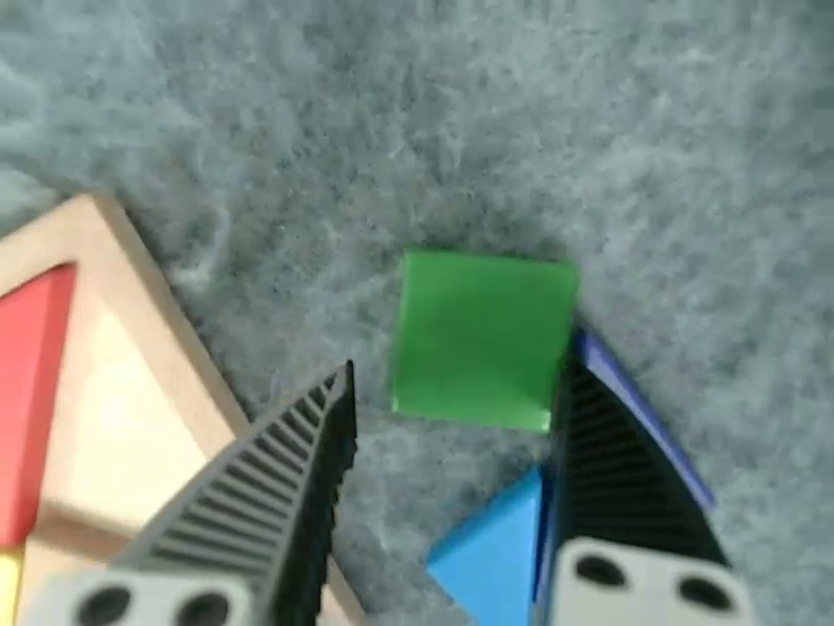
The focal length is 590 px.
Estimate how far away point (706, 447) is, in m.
0.133
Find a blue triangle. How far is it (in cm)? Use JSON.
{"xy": [498, 562], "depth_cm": 13.2}
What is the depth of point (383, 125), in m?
0.123
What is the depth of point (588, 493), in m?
0.087
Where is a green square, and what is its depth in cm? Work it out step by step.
Pixel: (482, 337)
Edges: (398, 329), (566, 349)
Span in pixels = sqrt((566 - 398)^2 + (349 - 329)^2) = 169 px
Physical span: about 3.4 cm
Depth = focal length * physical span / span in pixels = 590 * 3.4 / 169 = 11.9 cm
